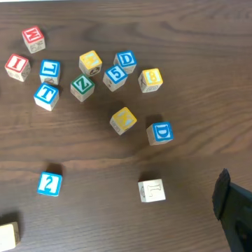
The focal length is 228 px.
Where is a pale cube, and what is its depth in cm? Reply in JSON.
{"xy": [152, 189], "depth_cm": 33.6}
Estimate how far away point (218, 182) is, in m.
0.09
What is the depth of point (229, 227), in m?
0.09
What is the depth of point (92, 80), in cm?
41.6
